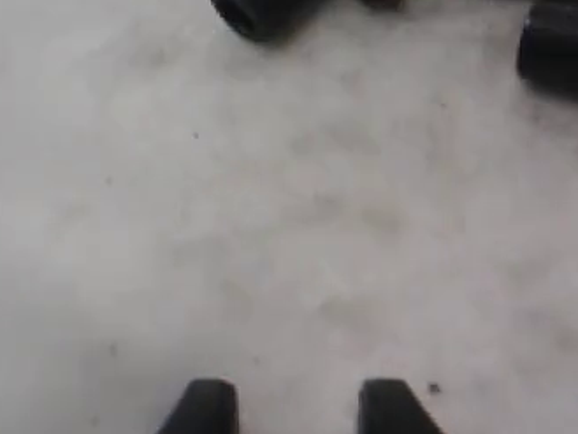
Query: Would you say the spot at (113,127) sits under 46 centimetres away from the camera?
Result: Yes
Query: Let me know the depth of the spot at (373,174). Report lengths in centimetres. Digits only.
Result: 17.9
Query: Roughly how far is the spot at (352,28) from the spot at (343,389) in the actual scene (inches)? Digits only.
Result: 3.4
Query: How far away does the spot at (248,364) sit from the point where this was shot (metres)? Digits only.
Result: 0.165
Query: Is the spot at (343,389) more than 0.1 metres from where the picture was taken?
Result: Yes
